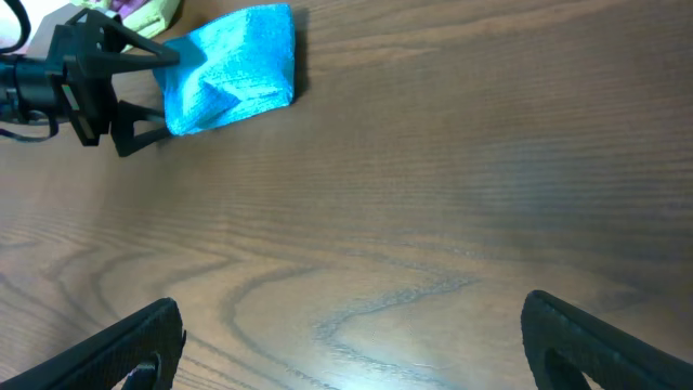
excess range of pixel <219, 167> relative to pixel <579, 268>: 16cm
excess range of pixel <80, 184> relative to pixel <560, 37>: 24cm
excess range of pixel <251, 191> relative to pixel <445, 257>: 10cm
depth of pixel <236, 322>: 28cm
